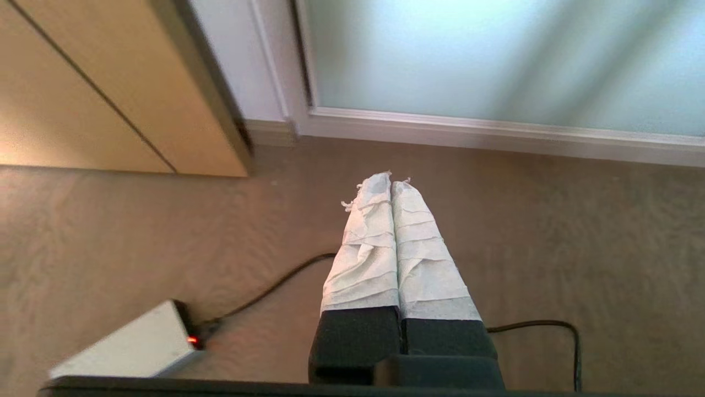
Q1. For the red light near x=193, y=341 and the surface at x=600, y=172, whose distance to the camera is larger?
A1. surface at x=600, y=172

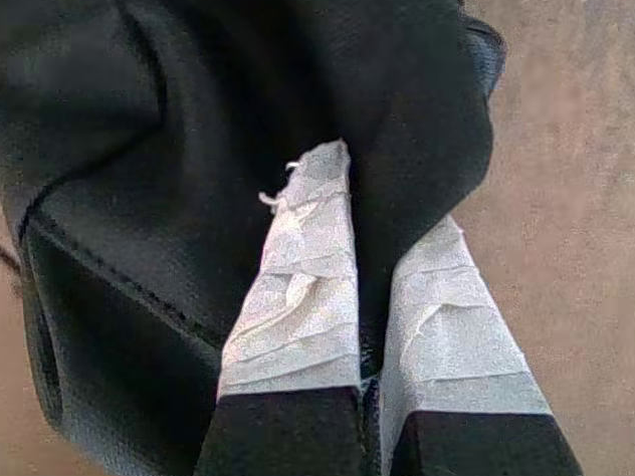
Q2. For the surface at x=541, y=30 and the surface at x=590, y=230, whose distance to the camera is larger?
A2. surface at x=590, y=230

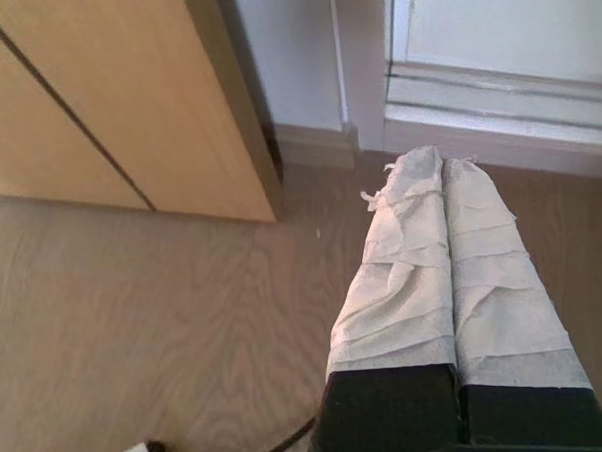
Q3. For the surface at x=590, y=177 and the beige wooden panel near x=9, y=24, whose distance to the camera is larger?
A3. surface at x=590, y=177

